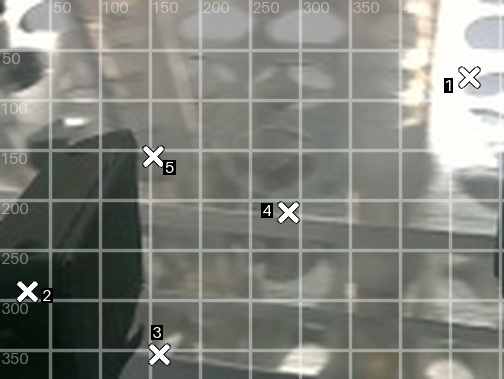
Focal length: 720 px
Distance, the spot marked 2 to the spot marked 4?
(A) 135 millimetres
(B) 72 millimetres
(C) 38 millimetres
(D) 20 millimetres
(B)
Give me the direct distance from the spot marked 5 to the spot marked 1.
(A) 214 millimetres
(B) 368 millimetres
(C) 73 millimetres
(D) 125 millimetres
(C)
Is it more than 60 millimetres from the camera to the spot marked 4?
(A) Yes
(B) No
(A)
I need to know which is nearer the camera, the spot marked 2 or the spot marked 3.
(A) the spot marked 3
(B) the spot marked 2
(B)
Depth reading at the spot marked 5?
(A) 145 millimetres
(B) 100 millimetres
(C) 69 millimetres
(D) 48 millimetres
(A)
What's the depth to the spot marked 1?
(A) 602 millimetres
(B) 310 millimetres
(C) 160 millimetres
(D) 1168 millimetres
(C)
